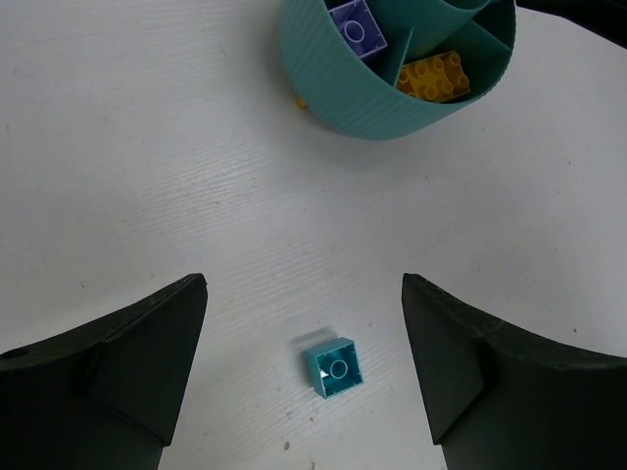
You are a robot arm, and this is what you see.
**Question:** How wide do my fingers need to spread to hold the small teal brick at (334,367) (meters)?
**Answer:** 0.036 meters

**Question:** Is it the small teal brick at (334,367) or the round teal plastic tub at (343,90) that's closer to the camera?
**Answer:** the round teal plastic tub

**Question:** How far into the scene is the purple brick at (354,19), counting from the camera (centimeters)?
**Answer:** 22.8 centimeters

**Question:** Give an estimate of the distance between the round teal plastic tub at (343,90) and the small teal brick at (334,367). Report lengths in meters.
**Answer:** 0.189 meters

